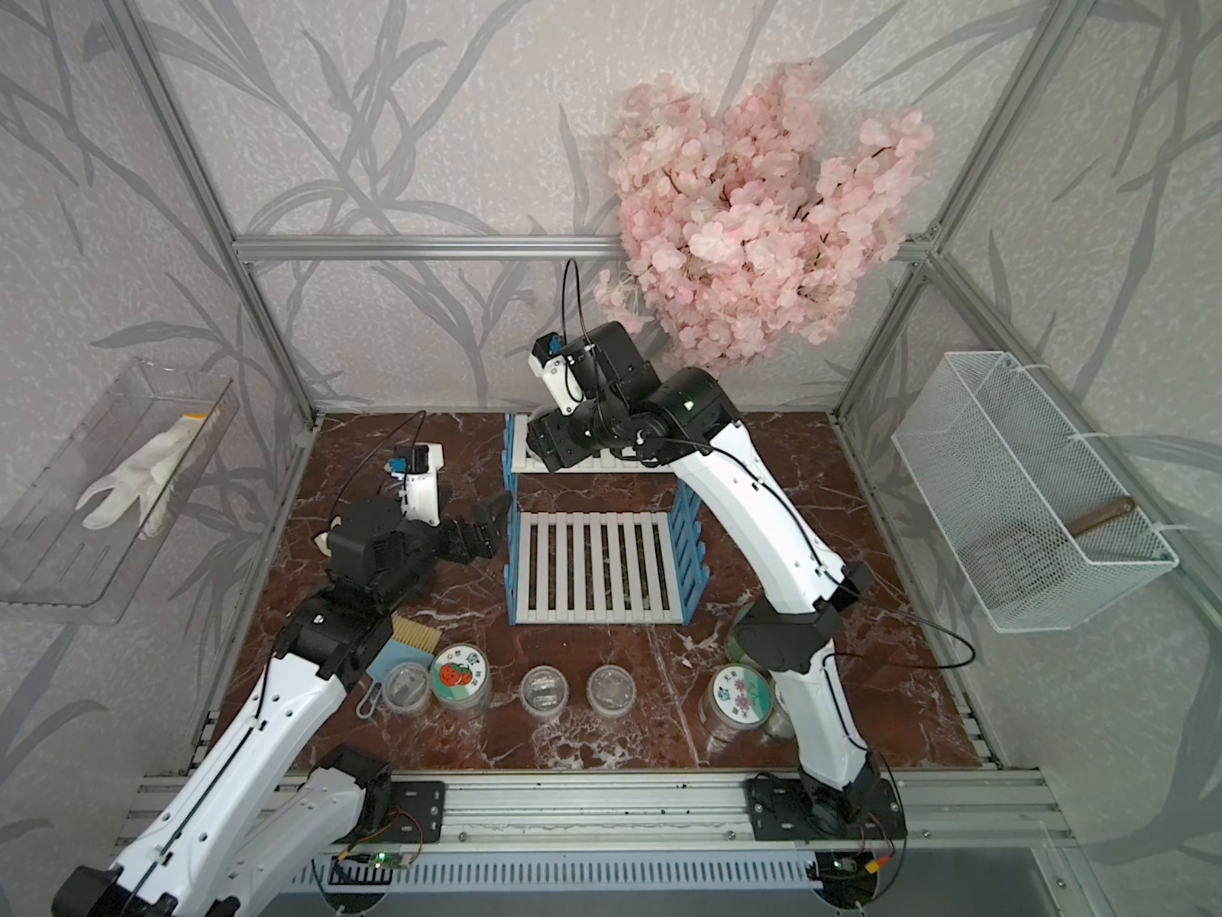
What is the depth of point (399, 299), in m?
1.06
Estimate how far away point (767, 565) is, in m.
0.52
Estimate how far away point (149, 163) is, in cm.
79.3
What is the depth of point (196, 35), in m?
0.74
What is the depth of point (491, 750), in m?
0.80
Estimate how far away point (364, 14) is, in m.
0.73
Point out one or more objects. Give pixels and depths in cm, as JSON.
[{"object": "small clear container", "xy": [406, 688], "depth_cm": 80.0}]
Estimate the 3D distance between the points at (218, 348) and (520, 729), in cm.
79.8
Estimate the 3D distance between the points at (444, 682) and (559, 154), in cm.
80.4
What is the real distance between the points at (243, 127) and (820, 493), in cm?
115.8
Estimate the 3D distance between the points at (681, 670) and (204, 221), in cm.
103.9
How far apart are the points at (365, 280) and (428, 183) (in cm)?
22.2
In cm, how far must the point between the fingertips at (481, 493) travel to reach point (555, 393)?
16.9
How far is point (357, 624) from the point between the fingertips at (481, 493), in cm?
24.6
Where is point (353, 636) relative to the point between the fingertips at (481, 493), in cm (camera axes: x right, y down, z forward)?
-8.9, 11.8, -21.1
